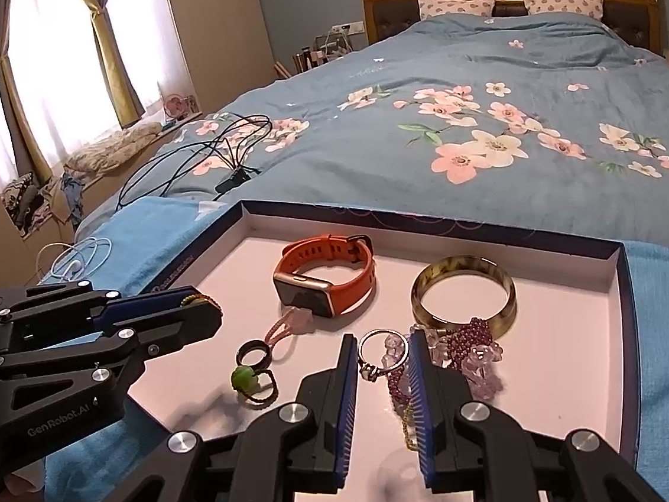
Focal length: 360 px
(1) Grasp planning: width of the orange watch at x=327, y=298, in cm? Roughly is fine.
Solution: 6 cm
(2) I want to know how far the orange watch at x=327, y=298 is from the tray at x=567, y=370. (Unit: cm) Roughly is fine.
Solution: 14 cm
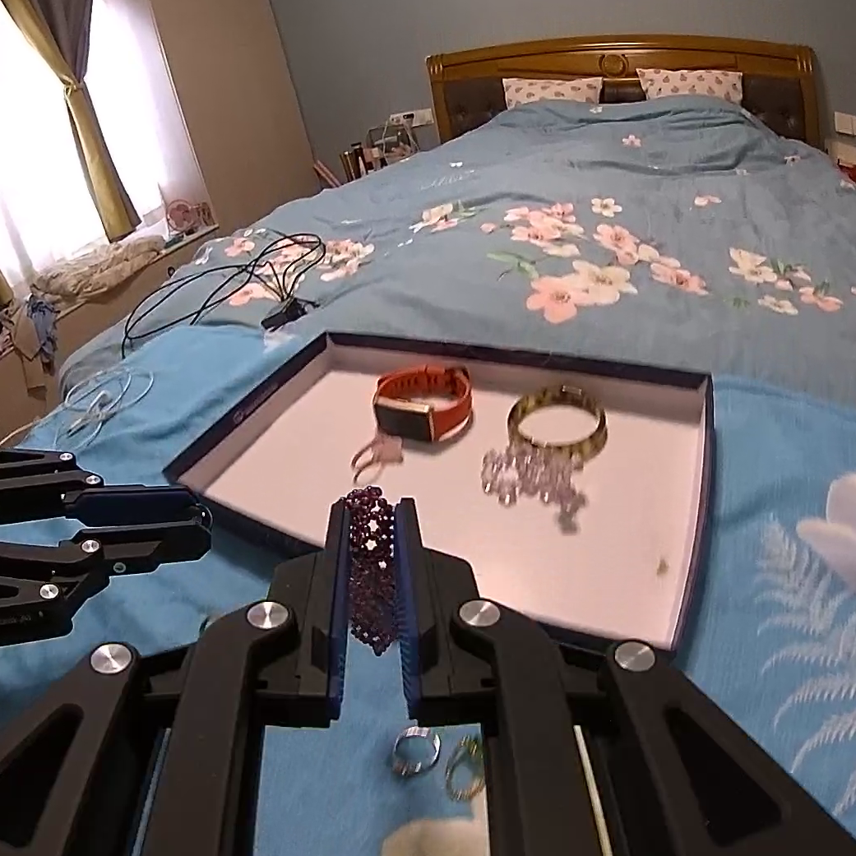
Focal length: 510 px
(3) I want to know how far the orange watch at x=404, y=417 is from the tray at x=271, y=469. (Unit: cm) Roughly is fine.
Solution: 9 cm
